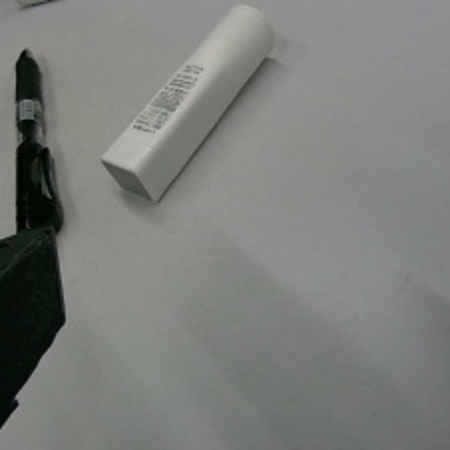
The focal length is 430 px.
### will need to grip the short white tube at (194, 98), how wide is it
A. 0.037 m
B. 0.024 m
B

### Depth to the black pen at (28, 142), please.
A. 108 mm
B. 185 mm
B

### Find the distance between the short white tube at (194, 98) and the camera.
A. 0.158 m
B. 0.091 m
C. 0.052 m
A

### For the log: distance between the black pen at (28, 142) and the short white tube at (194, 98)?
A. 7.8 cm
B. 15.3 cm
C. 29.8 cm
A

